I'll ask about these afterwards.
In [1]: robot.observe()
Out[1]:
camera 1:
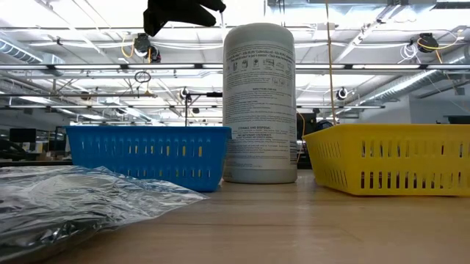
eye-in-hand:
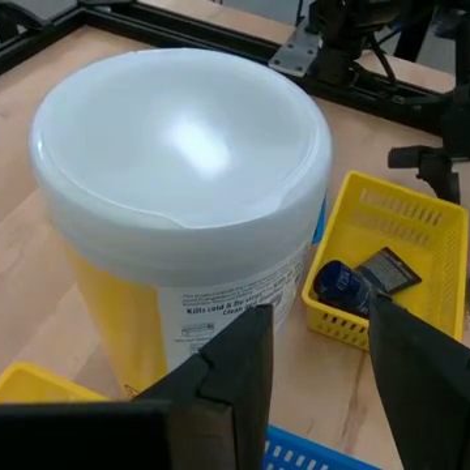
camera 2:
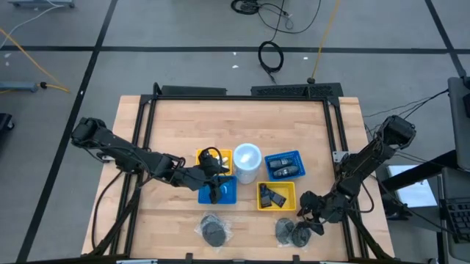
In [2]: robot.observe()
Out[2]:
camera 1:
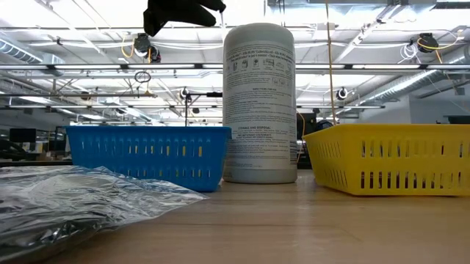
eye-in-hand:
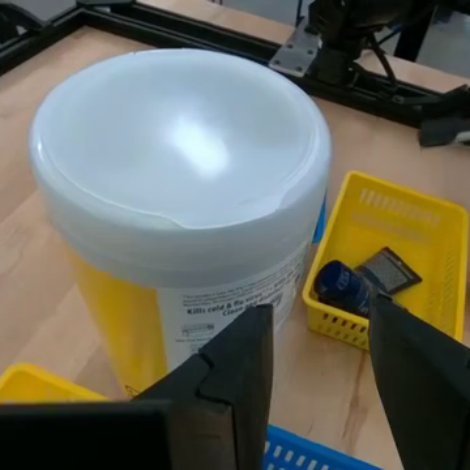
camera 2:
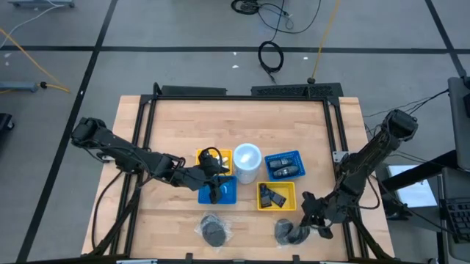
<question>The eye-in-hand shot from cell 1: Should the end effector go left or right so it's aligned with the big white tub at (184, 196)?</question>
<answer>left</answer>
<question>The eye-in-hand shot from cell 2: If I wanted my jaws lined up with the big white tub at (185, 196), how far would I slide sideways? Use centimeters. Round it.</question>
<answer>4cm left</answer>
